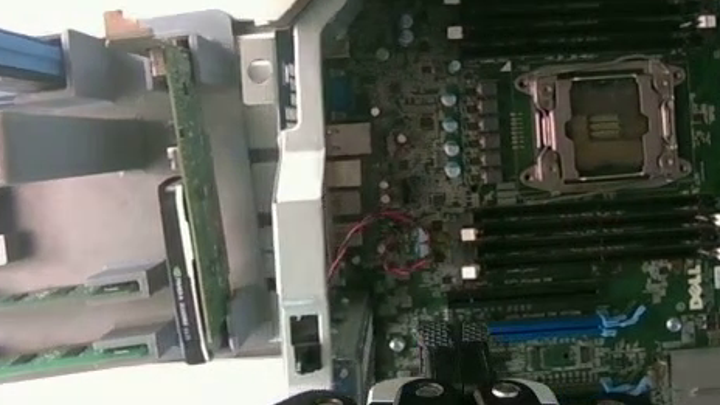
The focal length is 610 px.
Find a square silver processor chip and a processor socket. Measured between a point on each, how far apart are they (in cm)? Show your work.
Square silver processor chip: at (706, 374), depth ≈ 35.7 cm
Processor socket: at (605, 126), depth ≈ 36.0 cm
Gap in the image plane ≈ 15.8 cm
Depth gap = 36.0 - 35.7 = 0.3 cm
Straight-line distance = √(gap in the image plane² + depth gap²) = √(15.8² + 0.3²) = 15.8 cm
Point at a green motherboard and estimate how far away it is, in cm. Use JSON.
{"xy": [495, 106], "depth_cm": 35.7}
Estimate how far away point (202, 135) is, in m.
0.335
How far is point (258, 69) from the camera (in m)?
0.227
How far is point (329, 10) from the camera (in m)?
0.226
